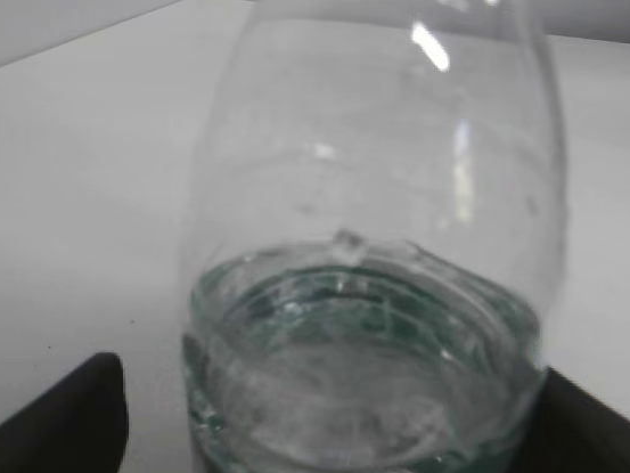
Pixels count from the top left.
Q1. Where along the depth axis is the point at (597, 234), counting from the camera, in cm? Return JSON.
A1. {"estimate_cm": 28.8}

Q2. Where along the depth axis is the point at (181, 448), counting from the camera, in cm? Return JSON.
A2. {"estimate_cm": 17.0}

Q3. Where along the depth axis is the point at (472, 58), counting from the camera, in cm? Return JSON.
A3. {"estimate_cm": 53.1}

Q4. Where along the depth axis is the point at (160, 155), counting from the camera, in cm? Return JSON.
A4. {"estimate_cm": 33.9}

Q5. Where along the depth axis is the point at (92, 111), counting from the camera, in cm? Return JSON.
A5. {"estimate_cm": 39.3}

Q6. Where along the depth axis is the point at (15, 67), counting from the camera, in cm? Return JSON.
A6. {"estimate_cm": 46.2}

